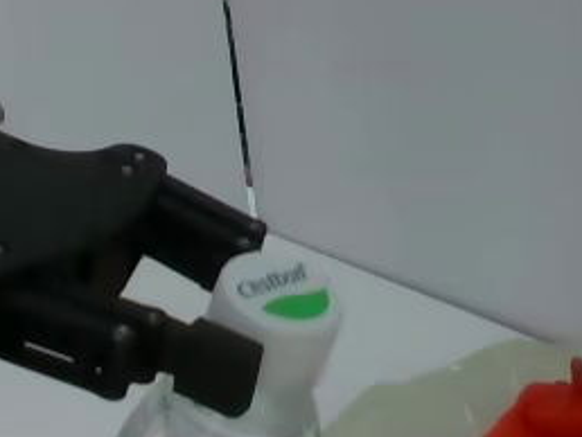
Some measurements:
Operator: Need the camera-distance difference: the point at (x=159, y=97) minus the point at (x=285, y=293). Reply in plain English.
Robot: 57.8 centimeters more distance.
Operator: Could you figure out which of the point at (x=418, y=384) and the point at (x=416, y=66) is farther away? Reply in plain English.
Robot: The point at (x=416, y=66) is further.
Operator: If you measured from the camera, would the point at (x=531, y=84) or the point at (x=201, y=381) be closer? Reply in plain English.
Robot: The point at (x=201, y=381).
